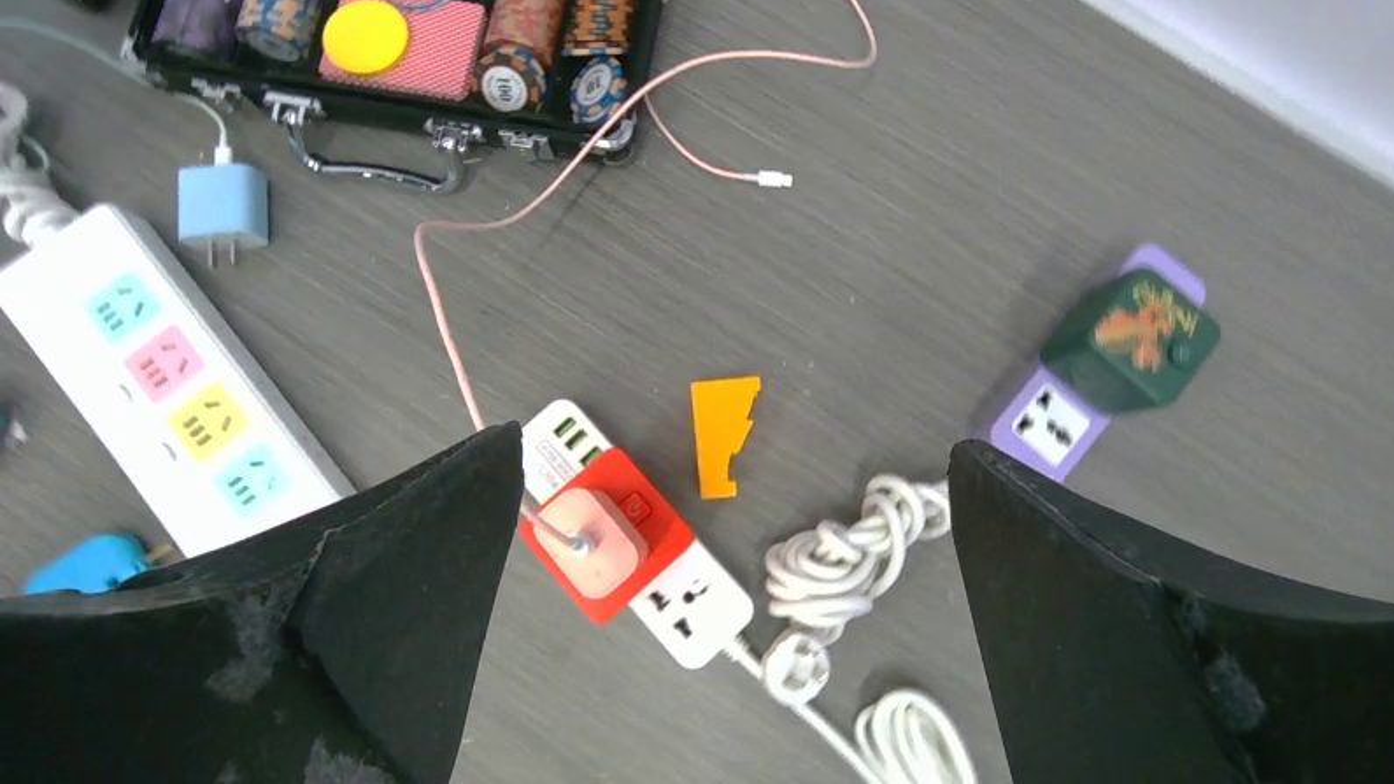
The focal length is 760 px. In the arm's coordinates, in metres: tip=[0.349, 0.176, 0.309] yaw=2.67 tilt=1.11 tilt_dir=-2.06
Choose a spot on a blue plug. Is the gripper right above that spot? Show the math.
Blue plug: pixel (106, 560)
Spot straight below the gripper: (722, 510)
Offset right in the image ≈ -0.331 m
Offset up in the image ≈ -0.032 m
Image right, in the arm's axes = (cos(yaw), sin(yaw)) = (cos(2.67), sin(2.67)) = (-0.891, 0.454)
Image up, in the arm's axes = (-sin(yaw), cos(yaw)) = (-0.454, -0.891)
Move = offset right × image right + offset up × image up = -0.331 × (-0.891, 0.454) + (-0.032) × (-0.454, -0.891) = (0.309, -0.122) m
Target = tip + move = (0.349, 0.176) + (0.309, -0.122) = (0.658, 0.054) m
Distance to move = √(0.309² + (-0.122)²) = 0.332 m
Lined up (within 0.02 m)? 0.332 ≥ 0.02, so no
